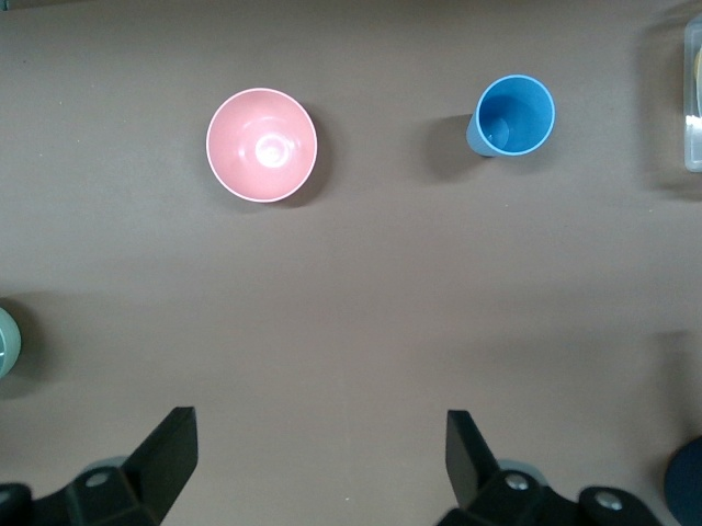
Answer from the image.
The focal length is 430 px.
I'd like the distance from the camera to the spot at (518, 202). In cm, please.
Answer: About 55.7 cm.
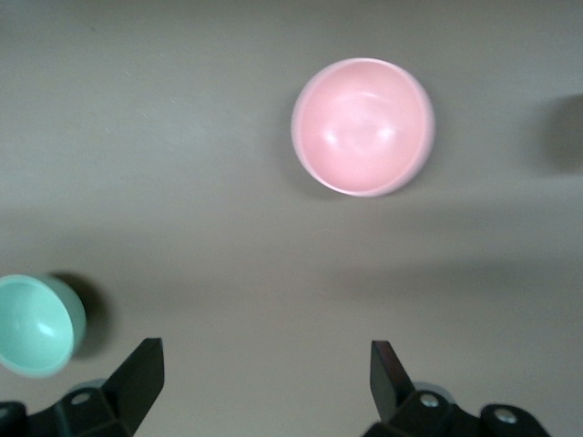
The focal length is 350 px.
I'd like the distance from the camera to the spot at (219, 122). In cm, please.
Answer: About 42.7 cm.
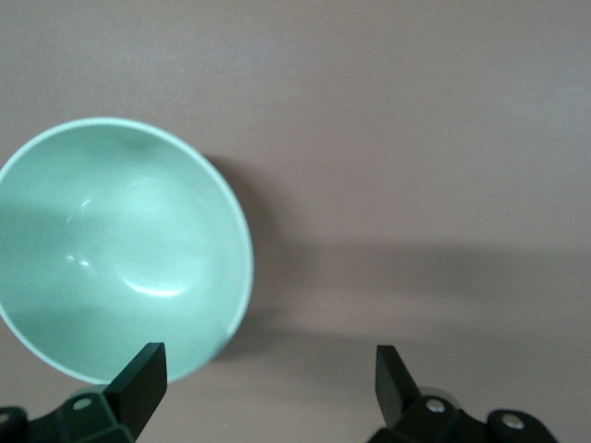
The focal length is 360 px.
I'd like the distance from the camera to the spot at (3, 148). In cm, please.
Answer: About 22.0 cm.
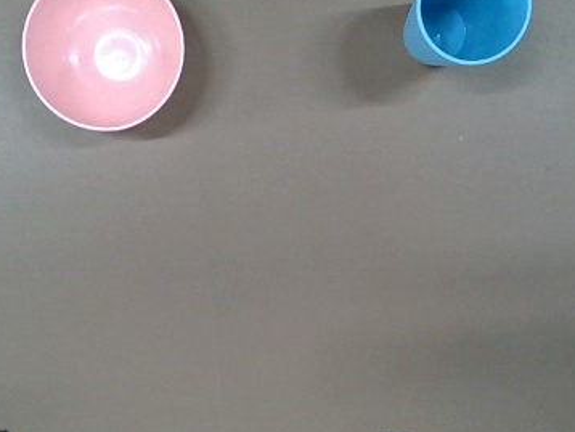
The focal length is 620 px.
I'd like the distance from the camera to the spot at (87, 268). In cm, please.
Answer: About 57.2 cm.
